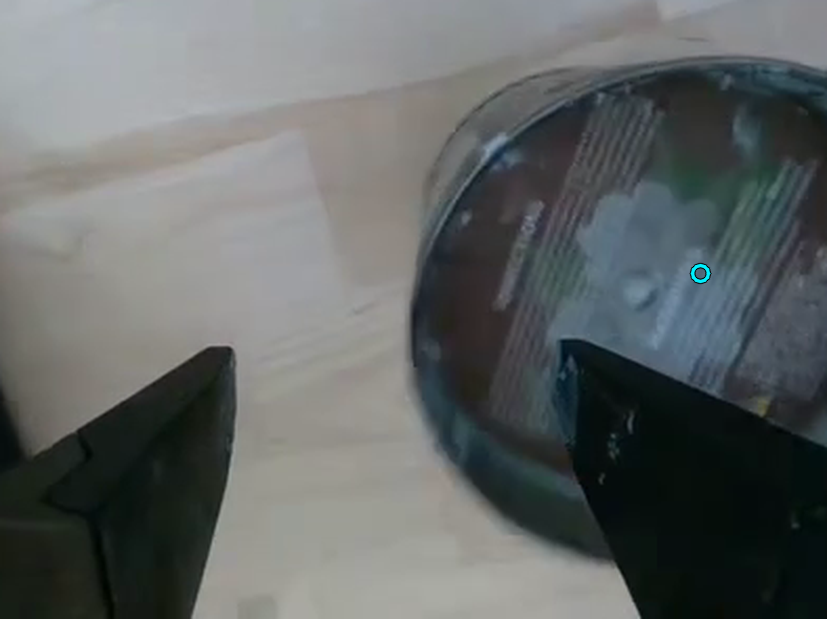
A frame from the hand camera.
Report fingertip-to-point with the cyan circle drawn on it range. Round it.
5 cm
